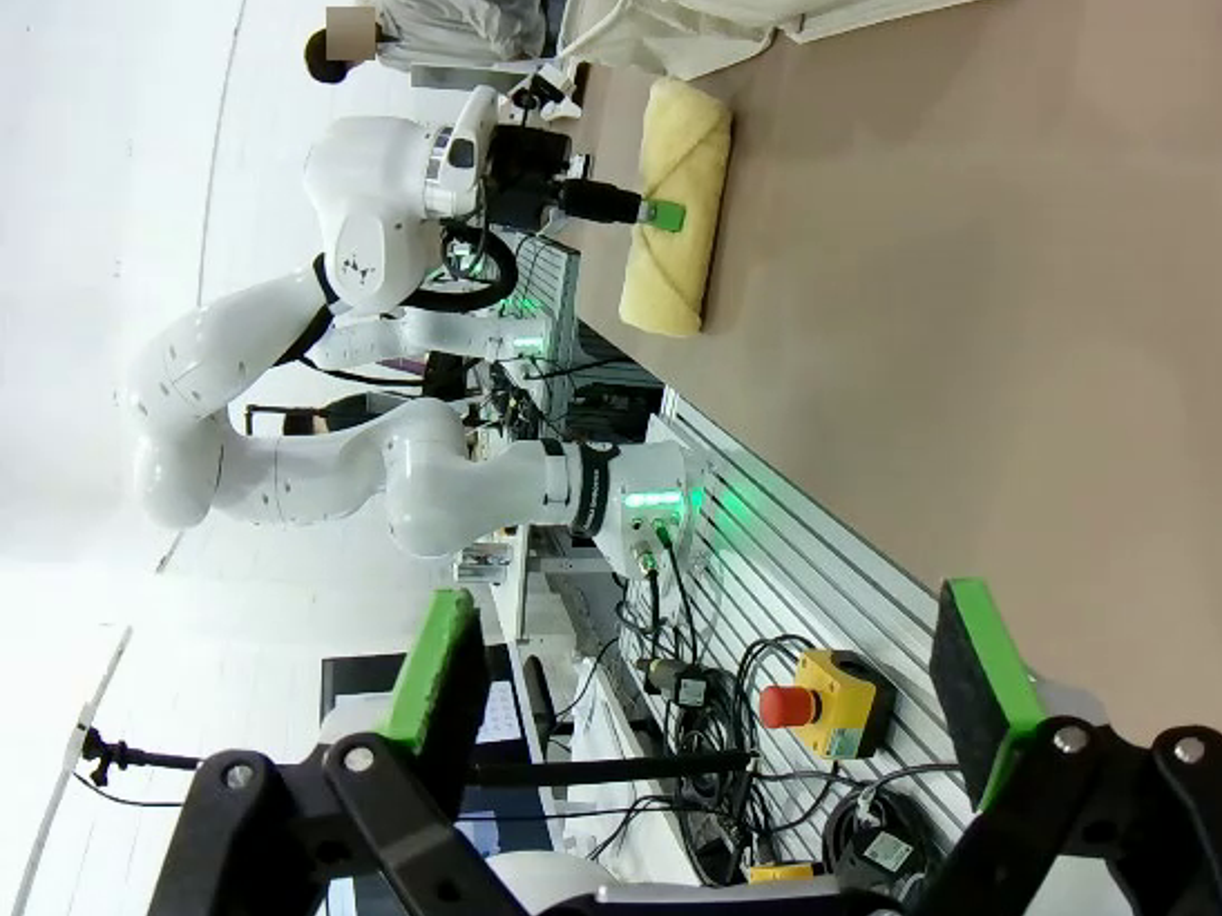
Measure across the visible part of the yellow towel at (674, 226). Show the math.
True span ≈ 21.5 cm
Opposite edges: (660, 332), (693, 88)
Span in the image = √((693 - 660)² + (332 - 88)²) = 246 px
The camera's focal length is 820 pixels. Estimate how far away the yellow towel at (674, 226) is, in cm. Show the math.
Depth = focal length · true span / span in the image = 820 · 21.5 / 246 = 71.7 cm
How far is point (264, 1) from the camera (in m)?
4.464
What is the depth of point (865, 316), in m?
0.492
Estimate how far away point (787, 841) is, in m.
0.773
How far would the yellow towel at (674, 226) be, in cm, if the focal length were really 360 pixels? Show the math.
Depth = focal length · true span / span in the image = 360 · 21.5 / 246 = 31.5 cm
